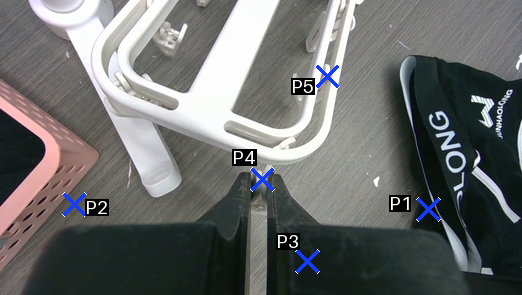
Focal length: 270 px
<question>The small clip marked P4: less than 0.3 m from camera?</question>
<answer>Yes.</answer>
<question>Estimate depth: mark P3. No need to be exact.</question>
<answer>0.03 m.</answer>
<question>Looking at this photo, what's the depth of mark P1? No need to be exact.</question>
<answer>0.27 m.</answer>
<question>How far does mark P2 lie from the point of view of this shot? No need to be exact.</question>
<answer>0.23 m.</answer>
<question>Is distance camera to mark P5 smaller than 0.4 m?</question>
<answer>Yes.</answer>
